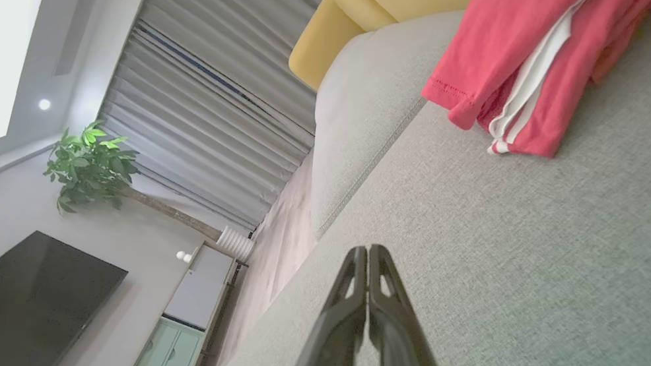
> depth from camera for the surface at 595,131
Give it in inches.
Roughly 6.3 inches.
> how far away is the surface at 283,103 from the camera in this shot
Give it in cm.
Roughly 380.6 centimetres.
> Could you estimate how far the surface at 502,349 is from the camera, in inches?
Roughly 5.4 inches.
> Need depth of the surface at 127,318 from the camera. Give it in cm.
Roughly 255.4 centimetres.
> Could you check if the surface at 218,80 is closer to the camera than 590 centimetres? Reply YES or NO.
YES.
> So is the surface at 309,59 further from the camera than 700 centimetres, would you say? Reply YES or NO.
NO.
